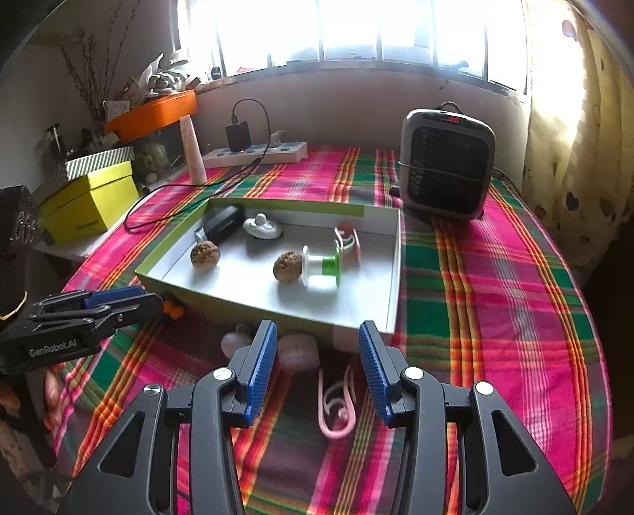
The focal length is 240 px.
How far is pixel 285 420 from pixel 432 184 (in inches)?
10.95

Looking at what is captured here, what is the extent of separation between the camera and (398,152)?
0.486m

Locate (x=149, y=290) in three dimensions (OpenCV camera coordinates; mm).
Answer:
(-168, 25, 207)

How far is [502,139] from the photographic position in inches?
16.59

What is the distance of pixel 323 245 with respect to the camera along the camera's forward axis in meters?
0.254

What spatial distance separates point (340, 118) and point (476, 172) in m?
0.408

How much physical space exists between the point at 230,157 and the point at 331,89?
0.950 feet

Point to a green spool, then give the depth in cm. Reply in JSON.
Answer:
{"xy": [327, 266], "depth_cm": 20.0}

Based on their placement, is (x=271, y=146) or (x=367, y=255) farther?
(x=271, y=146)

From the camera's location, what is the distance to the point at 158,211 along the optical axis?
0.370 metres

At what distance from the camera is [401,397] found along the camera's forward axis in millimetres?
70

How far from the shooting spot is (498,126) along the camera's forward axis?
408 mm

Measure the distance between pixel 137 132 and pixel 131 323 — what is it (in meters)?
0.565

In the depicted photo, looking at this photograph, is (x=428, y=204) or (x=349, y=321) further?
(x=428, y=204)

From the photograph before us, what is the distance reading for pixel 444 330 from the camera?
170 millimetres

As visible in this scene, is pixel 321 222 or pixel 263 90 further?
pixel 263 90

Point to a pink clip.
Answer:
[337,412]

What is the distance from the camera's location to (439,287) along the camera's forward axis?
7.96 inches

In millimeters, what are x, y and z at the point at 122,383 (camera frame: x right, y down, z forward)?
(-171, 104, 147)

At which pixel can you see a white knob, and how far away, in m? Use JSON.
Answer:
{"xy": [262, 227], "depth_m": 0.254}
